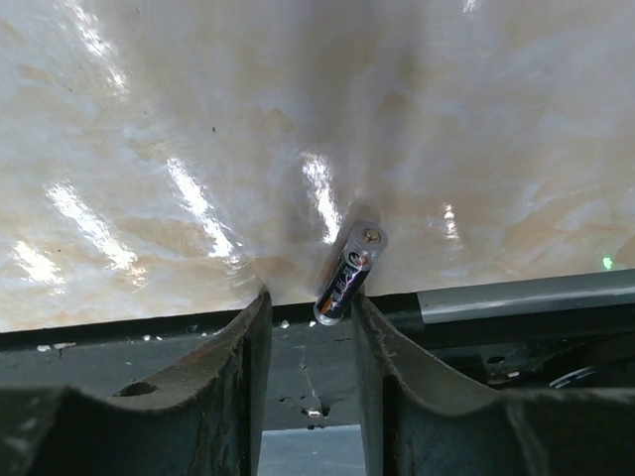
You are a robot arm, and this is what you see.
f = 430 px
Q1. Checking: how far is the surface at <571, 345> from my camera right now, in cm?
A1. 15.2 centimetres

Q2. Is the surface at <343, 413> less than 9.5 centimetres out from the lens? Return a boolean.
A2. false

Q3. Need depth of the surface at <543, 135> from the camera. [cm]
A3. 9.5 centimetres

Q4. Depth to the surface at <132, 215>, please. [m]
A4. 0.116 metres

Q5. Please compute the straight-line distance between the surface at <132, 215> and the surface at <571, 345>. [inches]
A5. 6.0 inches

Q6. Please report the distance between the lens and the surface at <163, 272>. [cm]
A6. 13.6 centimetres

